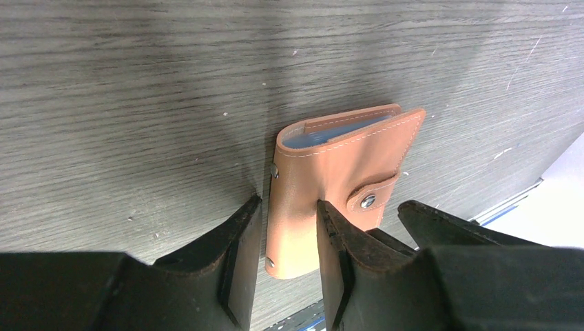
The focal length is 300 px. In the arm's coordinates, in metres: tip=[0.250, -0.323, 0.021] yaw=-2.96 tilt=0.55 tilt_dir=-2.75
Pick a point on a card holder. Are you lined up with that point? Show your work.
Card holder: pixel (339, 154)
Spot straight below the gripper: (286, 203)
Error right in the image ~ 0.018 m
Error up in the image ~ 0.033 m
Image right, in the arm's axes = (cos(yaw), sin(yaw)) = (cos(-2.96), sin(-2.96)) = (-0.984, -0.181)
Image up, in the arm's axes = (-sin(yaw), cos(yaw)) = (0.181, -0.984)
Move = error right * image right + error up * image up = 0.018 * (-0.984, -0.181) + 0.033 * (0.181, -0.984) = (-0.012, -0.036) m
New position = tip + move = (0.250, -0.323) + (-0.012, -0.036) = (0.238, -0.359) m
Distance to move = sqrt((-0.012)**2 + (-0.036)**2) = 0.038 m
Lined up (within 0.02 m)? 0.038 >= 0.02, so no
